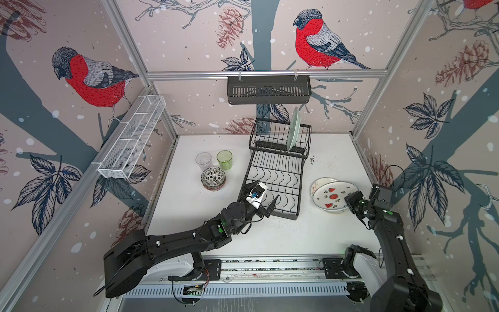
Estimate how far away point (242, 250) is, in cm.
81.4
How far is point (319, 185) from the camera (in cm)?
97.5
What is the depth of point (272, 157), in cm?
108.6
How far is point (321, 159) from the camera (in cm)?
109.9
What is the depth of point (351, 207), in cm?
75.2
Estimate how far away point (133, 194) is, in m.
0.873
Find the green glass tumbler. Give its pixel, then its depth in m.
(225, 161), 0.990 m
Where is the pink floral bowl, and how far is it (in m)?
(211, 176), 0.974 m
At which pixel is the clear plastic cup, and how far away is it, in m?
(204, 160), 1.067 m
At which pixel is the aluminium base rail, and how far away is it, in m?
(219, 277), 0.729 m
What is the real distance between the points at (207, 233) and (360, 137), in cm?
114.1
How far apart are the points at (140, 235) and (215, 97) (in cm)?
80.9
